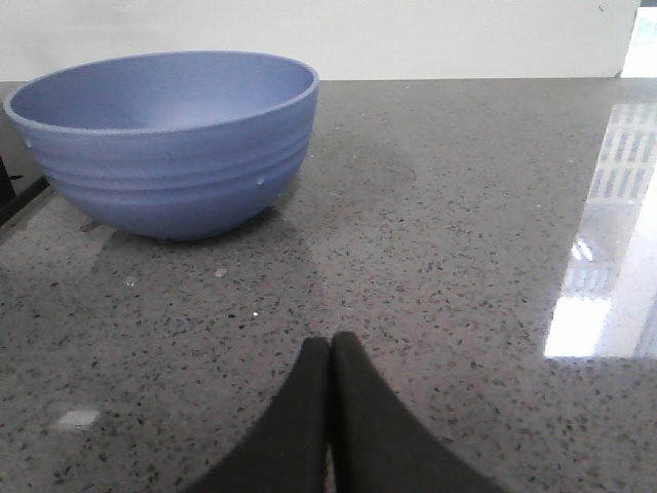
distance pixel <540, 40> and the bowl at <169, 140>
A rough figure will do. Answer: 18 in
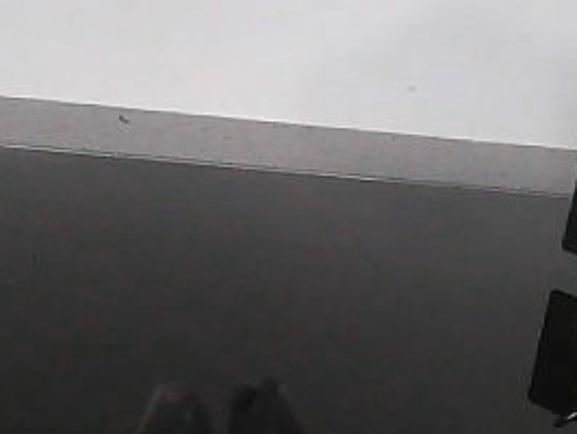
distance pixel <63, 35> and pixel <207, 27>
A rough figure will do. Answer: 3 in
